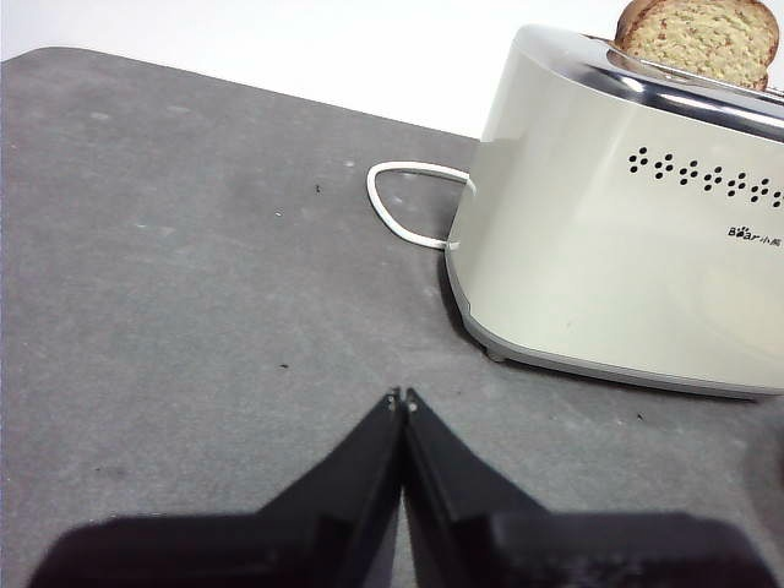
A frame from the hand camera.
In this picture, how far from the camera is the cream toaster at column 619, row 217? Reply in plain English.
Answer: 0.289 meters.
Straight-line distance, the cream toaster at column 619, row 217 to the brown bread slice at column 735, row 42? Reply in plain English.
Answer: The distance is about 0.158 meters.
